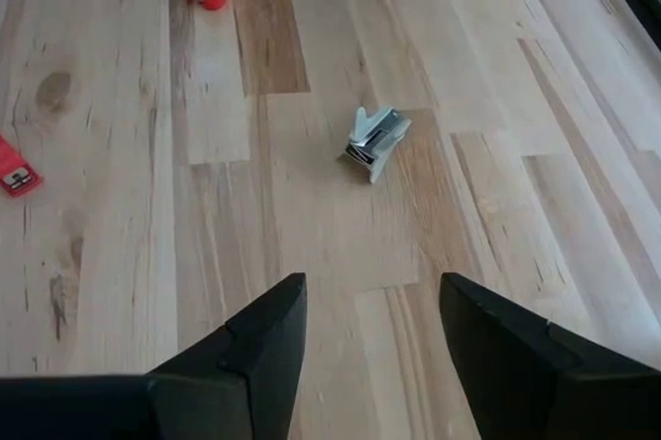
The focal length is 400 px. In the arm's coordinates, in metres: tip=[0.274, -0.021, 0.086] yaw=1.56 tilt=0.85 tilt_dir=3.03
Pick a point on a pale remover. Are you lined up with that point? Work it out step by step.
Pale remover: pixel (373, 141)
Where the gripper would land, going straight down: (339, 349)
Gap right in the image ≈ 0.017 m
Gap up in the image ≈ 0.112 m
Image right, in the arm's axes = (cos(yaw), sin(yaw)) = (cos(1.56), sin(1.56)) = (0.011, 1.000)
Image up, in the arm's axes = (-sin(yaw), cos(yaw)) = (-1.000, 0.011)
Move = gap right × image right + gap up × image up = 0.017 × (0.011, 1.000) + 0.112 × (-1.000, 0.011) = (-0.112, 0.018) m
Goal = tip + move = (0.274, -0.021) + (-0.112, 0.018) = (0.162, -0.003) m
Length of the move = √((-0.112)² + 0.018²) = 0.113 m
Lined up (within 0.02 m)? 0.113 ≥ 0.02, so no
